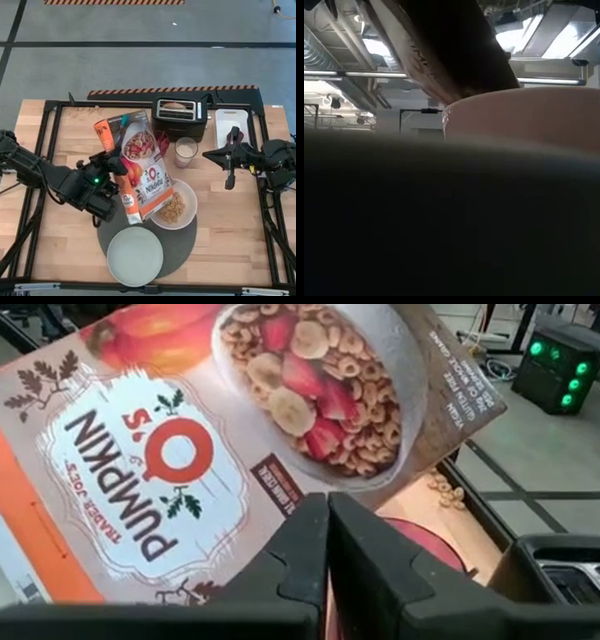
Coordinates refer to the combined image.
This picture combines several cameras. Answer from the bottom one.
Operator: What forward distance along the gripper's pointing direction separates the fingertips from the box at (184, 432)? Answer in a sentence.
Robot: The remaining forward travel before the fingers are even with the box at (184, 432) is 0.164 meters.
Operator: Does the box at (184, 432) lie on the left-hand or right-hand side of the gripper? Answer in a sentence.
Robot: To grasp the box at (184, 432), the jaws have to slide left.
